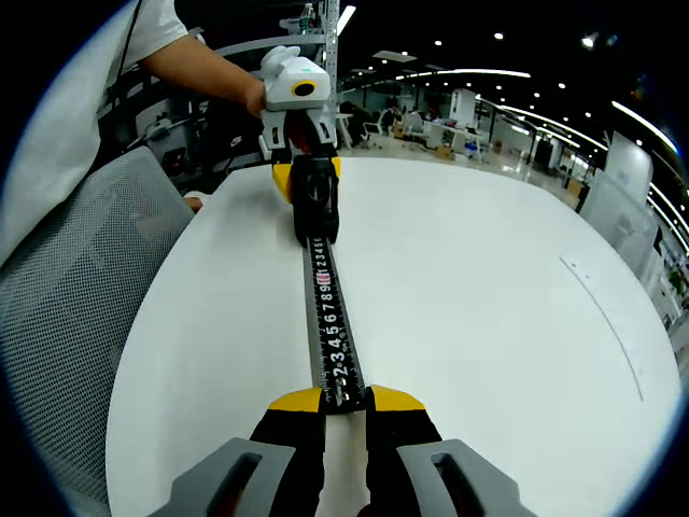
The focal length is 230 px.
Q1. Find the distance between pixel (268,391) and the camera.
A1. 122 mm

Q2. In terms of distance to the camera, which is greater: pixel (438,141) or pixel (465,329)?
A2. Pixel (438,141)

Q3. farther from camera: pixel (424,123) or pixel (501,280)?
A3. Pixel (424,123)

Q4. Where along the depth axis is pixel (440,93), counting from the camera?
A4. 4036 mm

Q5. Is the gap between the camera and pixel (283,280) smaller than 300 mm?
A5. Yep

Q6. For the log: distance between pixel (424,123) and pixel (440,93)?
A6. 1361 mm

